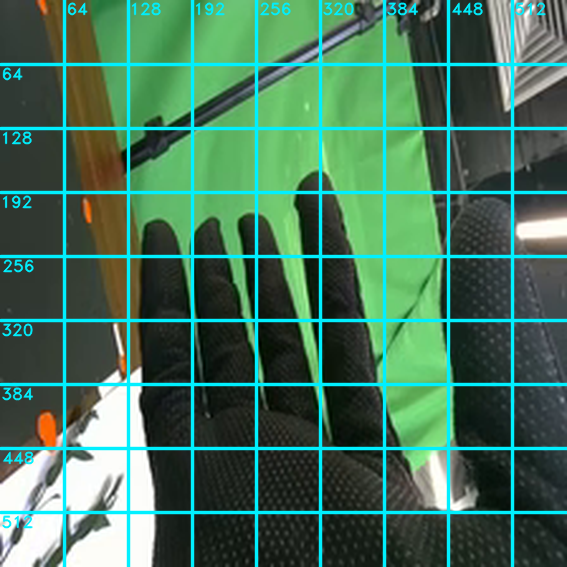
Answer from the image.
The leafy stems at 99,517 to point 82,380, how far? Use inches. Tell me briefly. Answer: 2.9 inches or so.
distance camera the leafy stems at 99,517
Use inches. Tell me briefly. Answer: 10.2 inches from the camera.
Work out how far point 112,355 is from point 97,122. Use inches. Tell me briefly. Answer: Somewhere around 7.6 inches.
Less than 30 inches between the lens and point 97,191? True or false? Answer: true
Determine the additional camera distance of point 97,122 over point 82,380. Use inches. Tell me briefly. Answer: Roughly 4.7 inches.
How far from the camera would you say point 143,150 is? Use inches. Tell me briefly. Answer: 18.9 inches or so.
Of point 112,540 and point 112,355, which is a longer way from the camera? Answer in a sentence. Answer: That's point 112,355.
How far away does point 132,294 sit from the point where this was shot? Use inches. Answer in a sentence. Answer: It's about 15.6 inches away.
